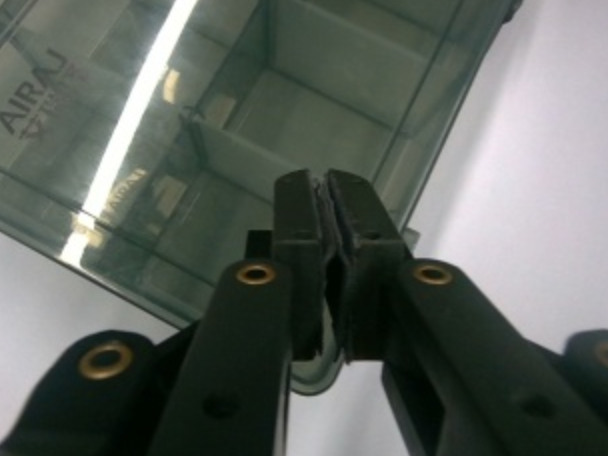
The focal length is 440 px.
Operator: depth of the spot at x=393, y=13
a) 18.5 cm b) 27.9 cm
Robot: a)
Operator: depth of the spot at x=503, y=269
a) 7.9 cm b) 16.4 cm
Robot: b)
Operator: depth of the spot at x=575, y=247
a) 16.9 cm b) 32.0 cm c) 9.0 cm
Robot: a)
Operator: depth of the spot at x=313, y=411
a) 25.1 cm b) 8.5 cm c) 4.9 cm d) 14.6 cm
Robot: d)
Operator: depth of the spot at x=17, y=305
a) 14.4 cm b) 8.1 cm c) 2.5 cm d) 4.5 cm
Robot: a)
